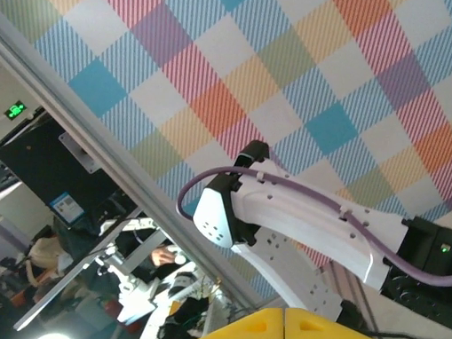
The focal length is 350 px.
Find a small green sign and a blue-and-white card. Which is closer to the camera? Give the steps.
Small green sign: pixel (14, 112), depth ~ 434.3 cm
Blue-and-white card: pixel (66, 206), depth ~ 83.6 cm
Comparison: 83.6 < 434.3
Closer: blue-and-white card
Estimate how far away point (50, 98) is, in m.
0.683
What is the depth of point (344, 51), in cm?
69.2
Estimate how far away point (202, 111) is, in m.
0.732
